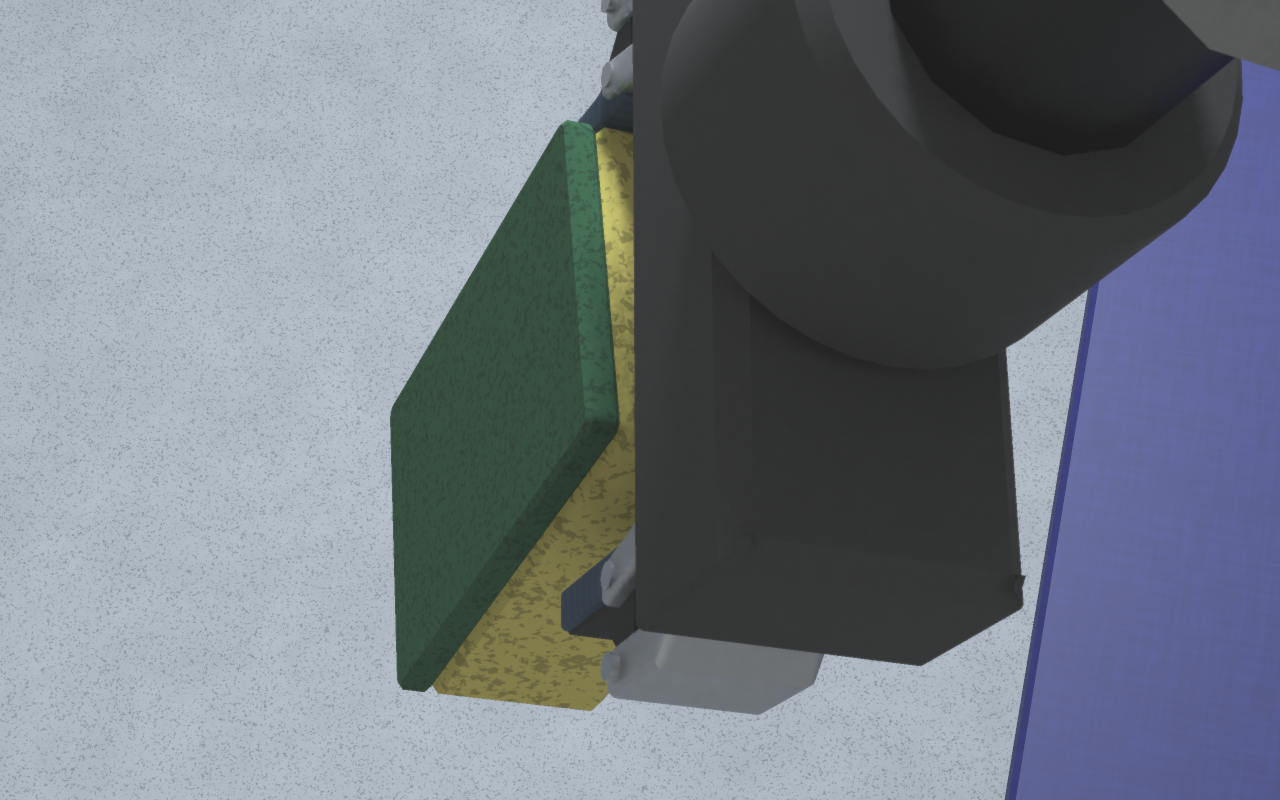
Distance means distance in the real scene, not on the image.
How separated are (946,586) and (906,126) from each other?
71 millimetres

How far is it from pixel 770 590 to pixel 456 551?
121 millimetres

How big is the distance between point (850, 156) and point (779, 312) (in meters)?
0.036

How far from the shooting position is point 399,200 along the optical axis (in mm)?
1779

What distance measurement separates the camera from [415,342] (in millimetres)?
1715

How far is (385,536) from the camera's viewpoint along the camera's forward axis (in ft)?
5.362

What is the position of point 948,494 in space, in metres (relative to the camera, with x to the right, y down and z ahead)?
(0.043, 0.013, 0.356)

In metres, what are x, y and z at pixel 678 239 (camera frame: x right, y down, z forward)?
(0.006, -0.023, 0.372)

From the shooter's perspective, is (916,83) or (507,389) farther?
(507,389)

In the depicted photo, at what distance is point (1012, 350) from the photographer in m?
1.704

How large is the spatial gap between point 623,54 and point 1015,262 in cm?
12.5

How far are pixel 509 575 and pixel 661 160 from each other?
0.094 m

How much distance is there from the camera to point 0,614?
5.275ft

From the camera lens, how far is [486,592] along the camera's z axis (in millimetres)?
449

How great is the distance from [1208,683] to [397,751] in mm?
889

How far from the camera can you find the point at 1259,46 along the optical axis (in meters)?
0.276

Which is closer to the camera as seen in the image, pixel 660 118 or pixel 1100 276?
pixel 1100 276

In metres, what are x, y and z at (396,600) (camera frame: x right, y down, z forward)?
(-0.047, 0.038, 0.489)

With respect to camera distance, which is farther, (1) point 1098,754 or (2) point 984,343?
(1) point 1098,754

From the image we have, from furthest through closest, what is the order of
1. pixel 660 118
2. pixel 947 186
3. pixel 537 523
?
1. pixel 537 523
2. pixel 660 118
3. pixel 947 186

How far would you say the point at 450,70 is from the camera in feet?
6.041

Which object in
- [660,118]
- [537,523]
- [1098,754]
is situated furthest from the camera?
[1098,754]

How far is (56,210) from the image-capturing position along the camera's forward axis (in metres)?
1.778
